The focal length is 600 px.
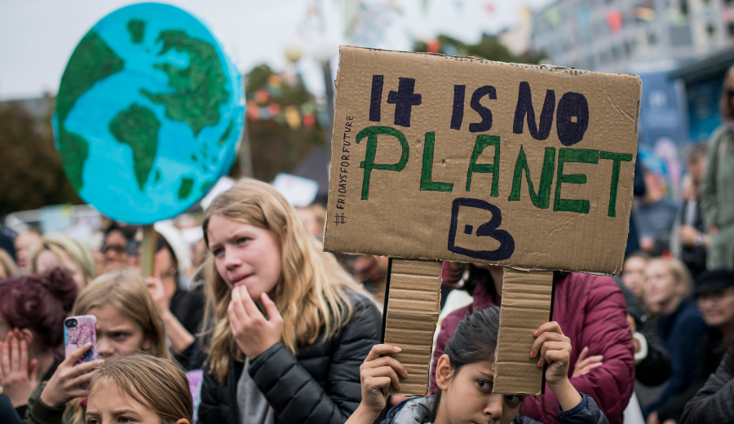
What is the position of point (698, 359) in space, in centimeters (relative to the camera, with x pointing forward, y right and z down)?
(349, 191, 85)

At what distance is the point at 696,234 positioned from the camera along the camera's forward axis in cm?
489

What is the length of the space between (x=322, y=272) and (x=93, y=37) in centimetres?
145

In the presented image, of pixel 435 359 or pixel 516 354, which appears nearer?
pixel 516 354

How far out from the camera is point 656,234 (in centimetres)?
649

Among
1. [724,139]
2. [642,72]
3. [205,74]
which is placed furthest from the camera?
[642,72]

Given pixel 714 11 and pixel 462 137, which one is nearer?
pixel 462 137

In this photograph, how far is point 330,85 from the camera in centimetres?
829

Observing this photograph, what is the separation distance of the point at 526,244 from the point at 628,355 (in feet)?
2.23

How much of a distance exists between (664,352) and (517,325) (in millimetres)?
1395

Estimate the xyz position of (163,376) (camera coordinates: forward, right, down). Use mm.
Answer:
(1880, -633, 511)

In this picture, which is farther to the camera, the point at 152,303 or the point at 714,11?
the point at 714,11

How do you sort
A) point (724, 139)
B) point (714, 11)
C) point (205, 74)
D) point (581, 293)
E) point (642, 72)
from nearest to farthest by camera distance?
point (581, 293) → point (205, 74) → point (724, 139) → point (642, 72) → point (714, 11)

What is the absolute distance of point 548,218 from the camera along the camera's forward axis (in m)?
1.57

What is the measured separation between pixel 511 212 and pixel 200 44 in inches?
61.3

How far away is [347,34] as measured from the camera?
11.3 meters

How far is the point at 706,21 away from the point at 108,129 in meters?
44.0

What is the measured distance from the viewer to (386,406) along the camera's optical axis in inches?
107

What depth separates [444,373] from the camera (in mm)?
1857

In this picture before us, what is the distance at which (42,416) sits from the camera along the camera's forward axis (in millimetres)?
2059

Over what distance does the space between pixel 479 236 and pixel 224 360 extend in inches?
46.3

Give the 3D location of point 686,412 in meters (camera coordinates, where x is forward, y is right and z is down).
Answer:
(2.12, 1.12, 0.71)

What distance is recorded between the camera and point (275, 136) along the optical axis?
127 ft
